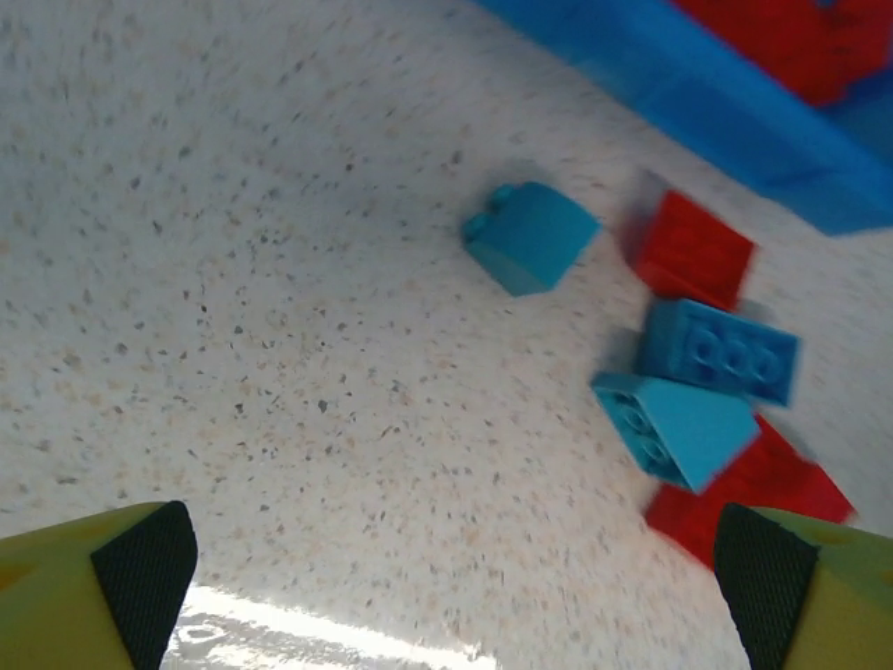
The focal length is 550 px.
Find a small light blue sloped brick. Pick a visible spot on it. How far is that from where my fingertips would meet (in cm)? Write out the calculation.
Where the fingertips would meet: at (453, 533), depth ≈ 9.3 cm
Small light blue sloped brick: at (529, 237), depth ≈ 18.9 cm
Forward = object depth - fingertip depth = 18.9 - 9.3 = 9.6 cm
Right of the fingertips ≈ 2.8 cm
Down from the fingertips ≈ -6.8 cm
Total distance = sqrt(forward^2 + right^2 + down^2) = sqrt(9.6^2 + 2.8^2 + (-6.8)^2) = 12.1 cm
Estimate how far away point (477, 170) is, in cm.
21.0
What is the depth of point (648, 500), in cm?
23.4
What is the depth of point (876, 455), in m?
0.275
